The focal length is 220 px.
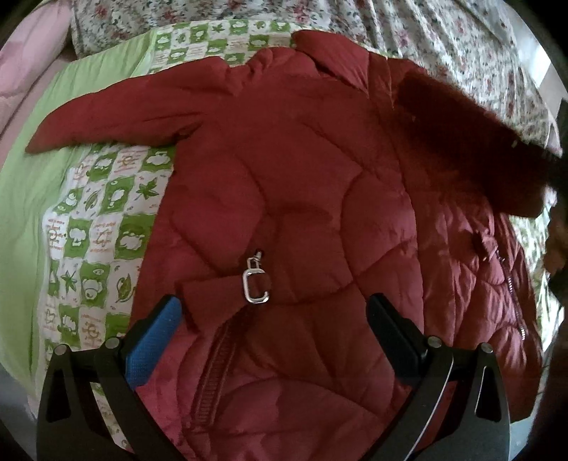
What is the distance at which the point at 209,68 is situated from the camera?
0.661ft

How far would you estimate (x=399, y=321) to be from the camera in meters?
0.076

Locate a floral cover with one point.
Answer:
[426,39]

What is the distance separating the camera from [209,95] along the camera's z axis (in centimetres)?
19.9

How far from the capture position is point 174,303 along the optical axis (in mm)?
99

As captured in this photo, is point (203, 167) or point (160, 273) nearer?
point (160, 273)

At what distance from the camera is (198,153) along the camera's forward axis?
0.176 metres

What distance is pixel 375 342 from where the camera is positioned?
5.05 inches

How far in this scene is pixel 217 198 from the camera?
0.519ft

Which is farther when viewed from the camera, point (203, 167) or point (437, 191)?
point (437, 191)

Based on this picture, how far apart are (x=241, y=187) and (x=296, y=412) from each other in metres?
0.168

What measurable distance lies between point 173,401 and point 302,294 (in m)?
0.112

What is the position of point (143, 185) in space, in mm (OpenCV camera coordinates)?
(-129, -46, 187)

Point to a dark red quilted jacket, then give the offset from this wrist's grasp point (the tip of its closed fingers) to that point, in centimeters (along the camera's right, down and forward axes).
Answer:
(291,199), offset (1.4, -6.0, 3.2)

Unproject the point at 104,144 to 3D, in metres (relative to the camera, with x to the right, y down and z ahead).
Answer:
(-0.221, -0.115, 0.205)

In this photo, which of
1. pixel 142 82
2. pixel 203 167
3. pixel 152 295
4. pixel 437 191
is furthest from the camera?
pixel 142 82

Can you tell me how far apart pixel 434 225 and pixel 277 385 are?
19.8 cm

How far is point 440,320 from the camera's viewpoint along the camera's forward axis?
138mm

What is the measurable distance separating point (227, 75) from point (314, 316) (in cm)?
25.4
